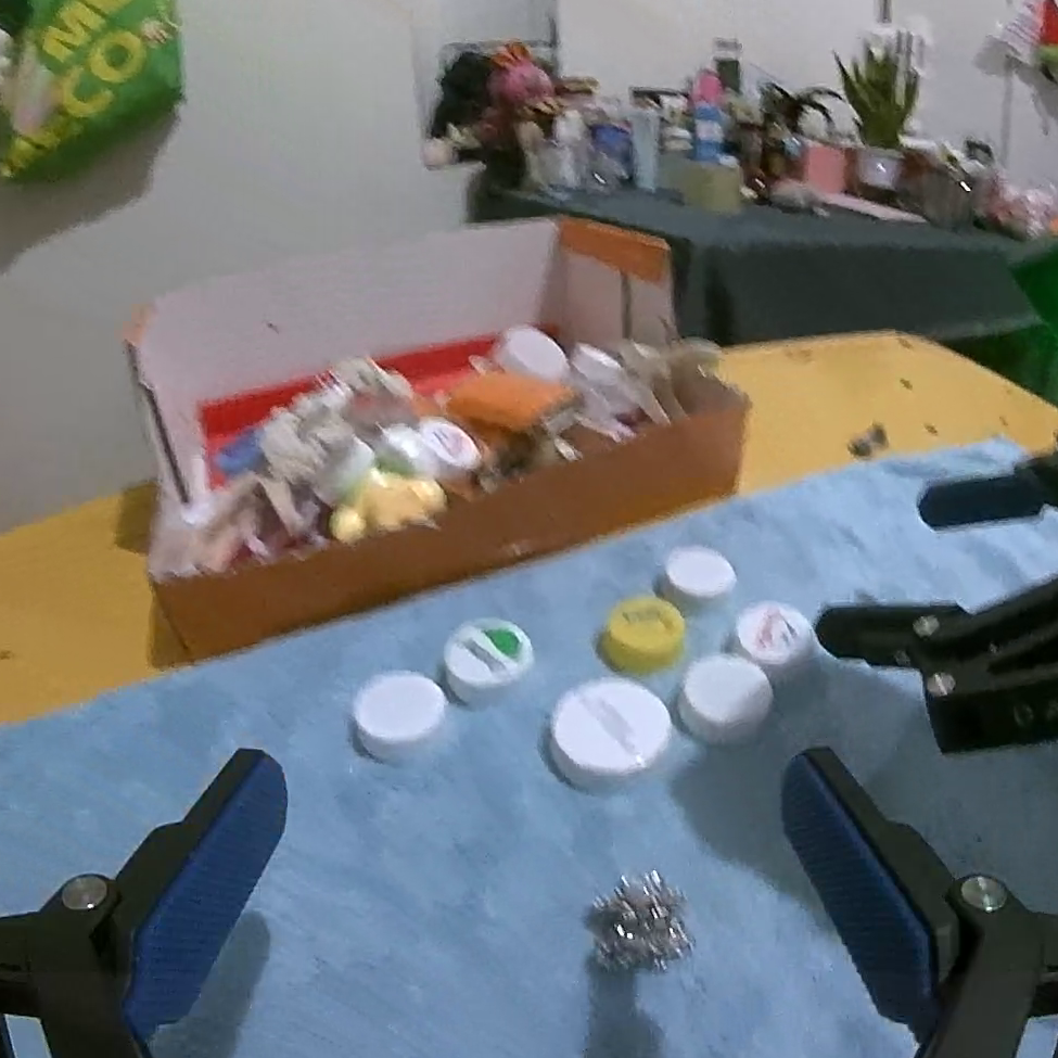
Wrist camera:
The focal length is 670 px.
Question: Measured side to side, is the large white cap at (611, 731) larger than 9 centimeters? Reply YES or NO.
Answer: NO

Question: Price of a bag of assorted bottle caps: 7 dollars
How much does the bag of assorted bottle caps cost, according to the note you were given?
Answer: 7 dollars

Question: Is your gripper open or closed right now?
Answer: Your gripper is open.

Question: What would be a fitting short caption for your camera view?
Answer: Bottle caps on a blue cloth

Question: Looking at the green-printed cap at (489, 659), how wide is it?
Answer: 3.2 centimeters

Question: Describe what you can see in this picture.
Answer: Several bottle caps and a small silvery tinsel-like ball lie on a light blue cloth on a yellow table, with a box of assorted items behind them and a cluttered, dark-covered table in the background.

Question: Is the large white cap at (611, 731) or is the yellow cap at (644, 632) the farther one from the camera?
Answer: The yellow cap

